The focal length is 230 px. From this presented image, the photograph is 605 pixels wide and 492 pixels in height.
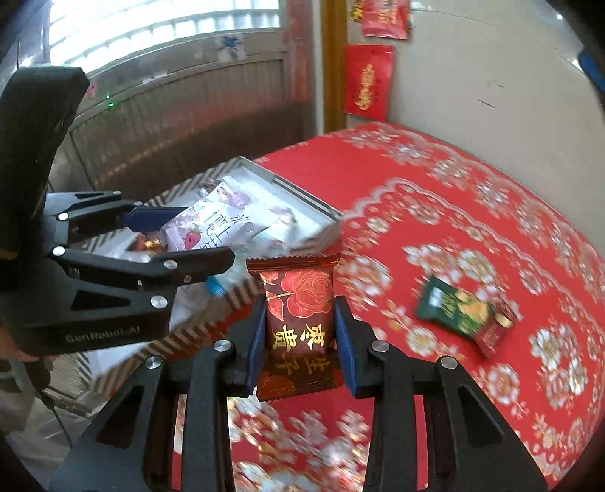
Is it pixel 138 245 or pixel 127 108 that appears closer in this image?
pixel 138 245

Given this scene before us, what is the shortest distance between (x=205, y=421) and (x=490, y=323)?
25.1 centimetres

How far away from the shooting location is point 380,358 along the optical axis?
0.069 m

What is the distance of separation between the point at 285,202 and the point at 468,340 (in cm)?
27.6

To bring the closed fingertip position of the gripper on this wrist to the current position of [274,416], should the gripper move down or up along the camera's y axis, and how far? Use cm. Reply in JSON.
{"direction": "down", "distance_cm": 9.6}

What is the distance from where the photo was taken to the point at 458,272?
8.95 inches

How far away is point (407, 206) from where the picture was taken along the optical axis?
311 mm

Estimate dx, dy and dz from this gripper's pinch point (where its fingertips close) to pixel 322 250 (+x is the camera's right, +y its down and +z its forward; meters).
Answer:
(0.023, -0.033, 0.124)

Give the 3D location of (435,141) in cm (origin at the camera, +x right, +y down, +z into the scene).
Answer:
(36.7, -28.6, 50.5)

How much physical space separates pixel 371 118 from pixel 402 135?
169 millimetres

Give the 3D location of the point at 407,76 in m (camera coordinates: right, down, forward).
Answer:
(0.308, -0.488, 0.481)

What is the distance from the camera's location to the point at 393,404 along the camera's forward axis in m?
0.049

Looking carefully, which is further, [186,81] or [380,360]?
[186,81]

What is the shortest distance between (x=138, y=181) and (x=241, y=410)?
56.0 cm

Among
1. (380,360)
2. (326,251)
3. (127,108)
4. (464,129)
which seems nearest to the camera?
(380,360)

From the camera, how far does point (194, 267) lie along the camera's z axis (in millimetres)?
115

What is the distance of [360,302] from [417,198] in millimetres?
211

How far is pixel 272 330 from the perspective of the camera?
0.101 metres

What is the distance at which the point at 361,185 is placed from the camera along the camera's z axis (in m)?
0.350

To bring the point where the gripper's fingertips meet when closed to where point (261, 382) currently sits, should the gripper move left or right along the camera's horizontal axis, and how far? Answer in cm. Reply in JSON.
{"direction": "left", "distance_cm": 1.9}

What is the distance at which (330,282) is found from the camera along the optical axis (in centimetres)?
11.5

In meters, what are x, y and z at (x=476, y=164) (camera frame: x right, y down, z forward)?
(0.432, -0.203, 0.423)

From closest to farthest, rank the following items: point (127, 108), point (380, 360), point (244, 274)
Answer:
point (380, 360) < point (244, 274) < point (127, 108)

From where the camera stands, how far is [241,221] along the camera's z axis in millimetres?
150

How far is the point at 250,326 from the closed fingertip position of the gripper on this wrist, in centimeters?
4.5

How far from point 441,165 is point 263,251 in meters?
0.423

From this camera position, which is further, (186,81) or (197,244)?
(186,81)
